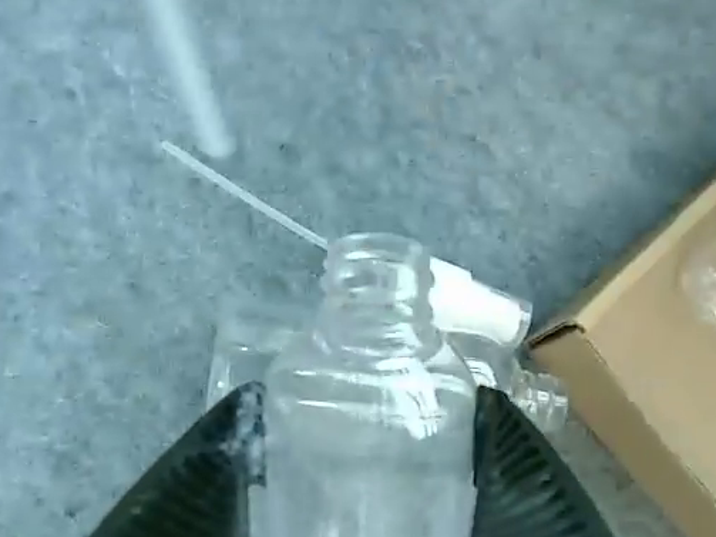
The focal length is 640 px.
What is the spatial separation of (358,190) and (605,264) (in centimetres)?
9.8

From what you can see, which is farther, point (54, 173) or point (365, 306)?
point (54, 173)

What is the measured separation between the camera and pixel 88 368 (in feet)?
0.686

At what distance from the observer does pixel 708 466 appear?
0.727 ft

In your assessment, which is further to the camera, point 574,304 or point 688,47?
point 688,47

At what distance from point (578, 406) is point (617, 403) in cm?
2.5

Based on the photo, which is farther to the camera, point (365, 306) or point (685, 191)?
point (685, 191)

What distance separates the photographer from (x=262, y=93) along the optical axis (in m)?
0.244

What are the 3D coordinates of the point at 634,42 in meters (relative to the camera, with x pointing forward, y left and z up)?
(0.271, -0.117, 0.096)

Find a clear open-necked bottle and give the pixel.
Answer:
[366, 358]

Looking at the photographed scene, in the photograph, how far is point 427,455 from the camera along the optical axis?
125mm

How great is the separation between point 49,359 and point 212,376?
0.051 metres

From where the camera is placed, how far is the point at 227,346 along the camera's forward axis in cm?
21.4

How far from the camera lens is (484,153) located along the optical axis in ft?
0.813

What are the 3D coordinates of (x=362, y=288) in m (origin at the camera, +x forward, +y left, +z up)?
(0.120, -0.001, -0.004)

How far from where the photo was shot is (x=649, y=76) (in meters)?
0.267

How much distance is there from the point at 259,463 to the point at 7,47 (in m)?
0.201

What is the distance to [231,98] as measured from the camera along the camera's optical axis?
0.242 meters
